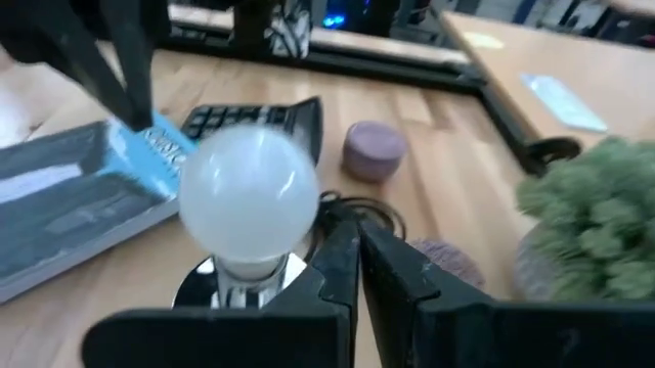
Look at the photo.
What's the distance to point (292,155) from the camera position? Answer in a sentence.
The distance from the camera to point (292,155) is 125 mm.
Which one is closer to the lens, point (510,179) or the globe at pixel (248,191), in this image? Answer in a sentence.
Looking at point (510,179) and the globe at pixel (248,191), the camera sits closer to the globe at pixel (248,191).
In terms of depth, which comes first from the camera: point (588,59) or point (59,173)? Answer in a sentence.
Comparing how far point (588,59) and point (59,173) are from the camera, the nearer is point (59,173).
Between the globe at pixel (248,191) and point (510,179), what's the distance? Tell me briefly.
Straight-line distance, the globe at pixel (248,191) to point (510,179): 369 mm.
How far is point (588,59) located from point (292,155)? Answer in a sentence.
The straight-line distance between point (588,59) and point (292,155) is 984 mm.
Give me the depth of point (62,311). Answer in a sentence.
Along the camera's viewing axis, point (62,311) is 210 mm out.
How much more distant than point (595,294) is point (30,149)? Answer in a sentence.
The additional distance from the camera to point (30,149), beyond point (595,294), is 91 mm.
